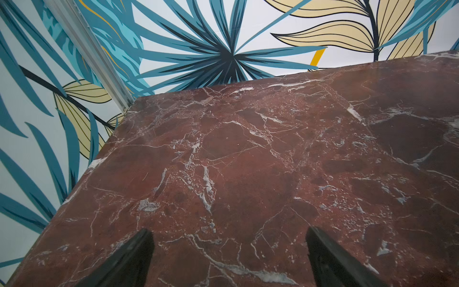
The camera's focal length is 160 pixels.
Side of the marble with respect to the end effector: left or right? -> Left.
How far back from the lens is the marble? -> Roughly 24.0 cm.
